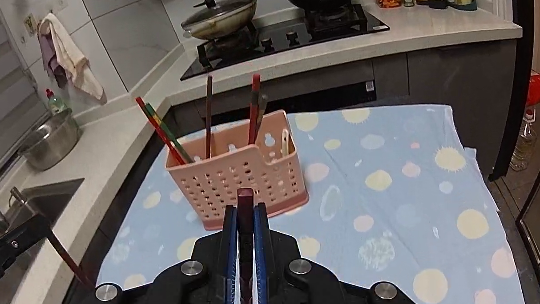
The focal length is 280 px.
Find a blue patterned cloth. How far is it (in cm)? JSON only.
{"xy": [401, 207], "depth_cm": 36.2}
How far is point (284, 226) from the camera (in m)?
0.416
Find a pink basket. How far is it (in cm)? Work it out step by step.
Position in the image: (208, 183)
Opposite edges: (183, 193), (297, 156)
Apparent size = √((297 - 183)² + (193 - 156)²) = 120 px
Physical size ≈ 17.9 cm
Depth = focal length × physical size / apparent size = 280 × 17.9 / 120 = 41.8 cm
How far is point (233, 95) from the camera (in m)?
0.879
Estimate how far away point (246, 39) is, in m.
1.051
